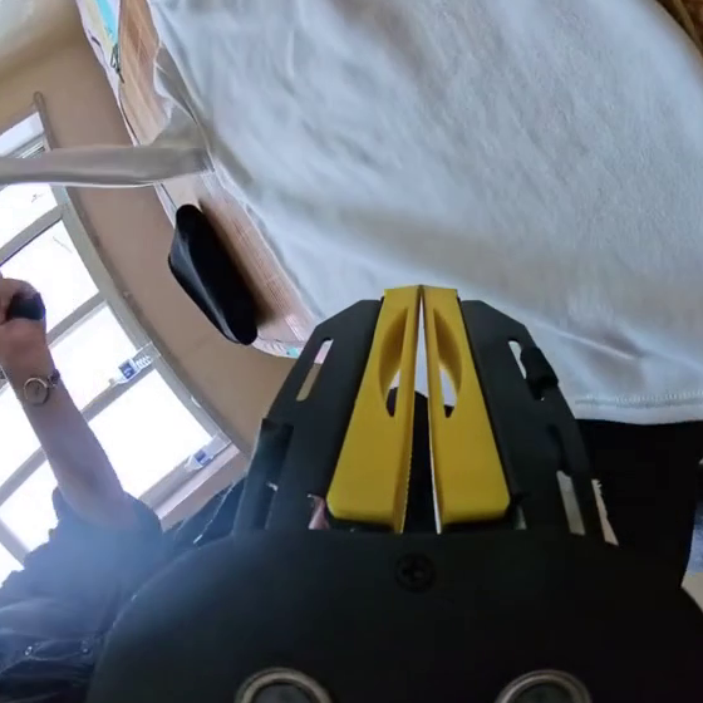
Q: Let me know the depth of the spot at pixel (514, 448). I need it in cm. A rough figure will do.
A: Roughly 7 cm.
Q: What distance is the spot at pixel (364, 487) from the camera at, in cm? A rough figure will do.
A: About 7 cm.
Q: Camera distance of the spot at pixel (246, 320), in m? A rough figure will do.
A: About 0.71 m.
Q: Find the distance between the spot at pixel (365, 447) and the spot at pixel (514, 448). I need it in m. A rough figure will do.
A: Looks like 0.03 m.
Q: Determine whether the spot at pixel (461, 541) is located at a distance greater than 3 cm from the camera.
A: Yep.
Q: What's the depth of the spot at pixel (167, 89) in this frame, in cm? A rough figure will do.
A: Somewhere near 34 cm.
